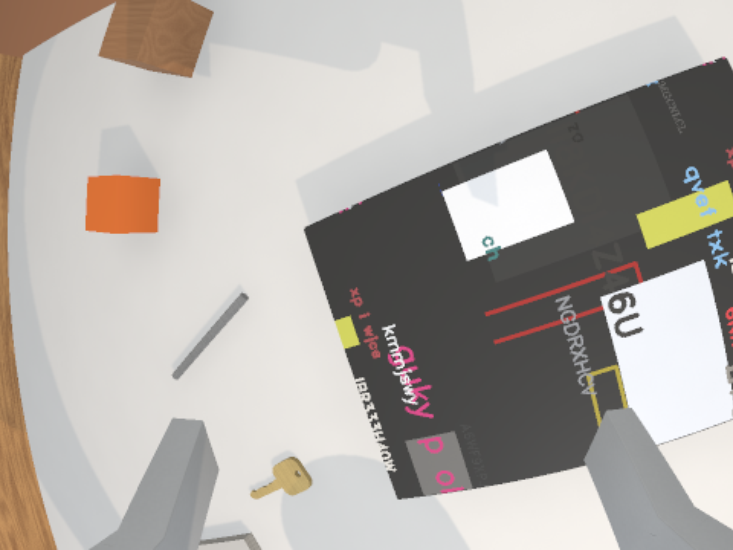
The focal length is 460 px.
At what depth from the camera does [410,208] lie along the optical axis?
16.9 centimetres

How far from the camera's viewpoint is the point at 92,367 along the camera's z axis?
0.981 ft

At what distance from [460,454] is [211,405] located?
148 millimetres

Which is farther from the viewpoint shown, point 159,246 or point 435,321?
point 159,246

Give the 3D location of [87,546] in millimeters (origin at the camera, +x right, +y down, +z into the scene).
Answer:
(-281, 276, 353)

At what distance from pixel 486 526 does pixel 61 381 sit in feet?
1.121

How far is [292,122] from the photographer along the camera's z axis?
0.688ft

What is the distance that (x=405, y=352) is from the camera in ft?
0.572

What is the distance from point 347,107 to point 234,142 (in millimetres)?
66

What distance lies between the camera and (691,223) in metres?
0.128

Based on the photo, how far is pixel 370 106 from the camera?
193 millimetres

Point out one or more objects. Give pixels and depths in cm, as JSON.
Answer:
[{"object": "book", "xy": [571, 287], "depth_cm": 14.7}, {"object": "cube", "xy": [122, 203], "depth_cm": 22.7}, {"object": "key", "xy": [286, 478], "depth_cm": 22.7}, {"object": "block", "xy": [156, 34], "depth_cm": 20.0}]

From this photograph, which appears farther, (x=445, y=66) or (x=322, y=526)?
(x=322, y=526)

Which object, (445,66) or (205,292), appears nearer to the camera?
(445,66)

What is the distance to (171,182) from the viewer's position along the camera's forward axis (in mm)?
246

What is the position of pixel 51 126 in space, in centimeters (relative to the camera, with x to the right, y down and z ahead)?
(-25.8, -12.3, 30.5)

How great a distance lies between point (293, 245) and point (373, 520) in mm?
143

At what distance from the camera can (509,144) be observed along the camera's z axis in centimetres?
15.2
